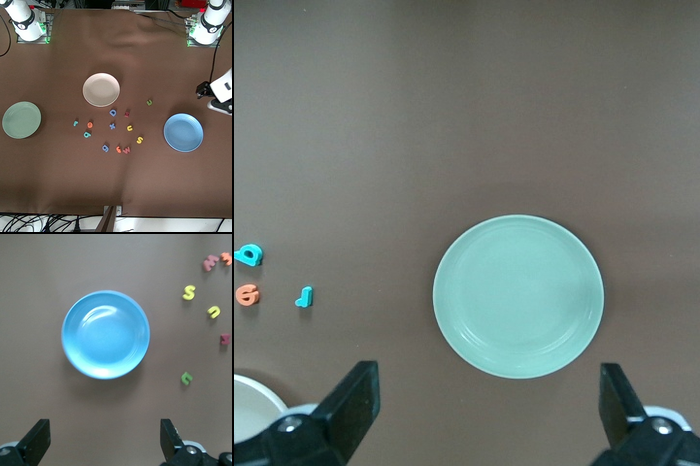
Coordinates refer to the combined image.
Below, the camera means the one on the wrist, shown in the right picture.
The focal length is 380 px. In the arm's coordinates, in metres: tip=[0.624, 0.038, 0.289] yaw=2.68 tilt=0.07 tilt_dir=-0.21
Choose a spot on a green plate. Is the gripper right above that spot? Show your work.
Green plate: pixel (517, 294)
Going straight down, the gripper lands at: (521, 253)
Gap right in the image ≈ -0.006 m
Gap up in the image ≈ -0.051 m
Image right, in the arm's axes = (cos(yaw), sin(yaw)) = (cos(2.68), sin(2.68)) = (-0.895, 0.445)
Image up, in the arm's axes = (-sin(yaw), cos(yaw)) = (-0.445, -0.895)
Move = gap right × image right + gap up × image up = -0.006 × (-0.895, 0.445) + (-0.051) × (-0.445, -0.895) = (0.028, 0.043) m
Goal = tip + move = (0.624, 0.038) + (0.028, 0.043) = (0.652, 0.081) m
Distance to move = √(0.028² + 0.043²) = 0.051 m
Lined up (within 0.02 m)? 0.051 ≥ 0.02, so no
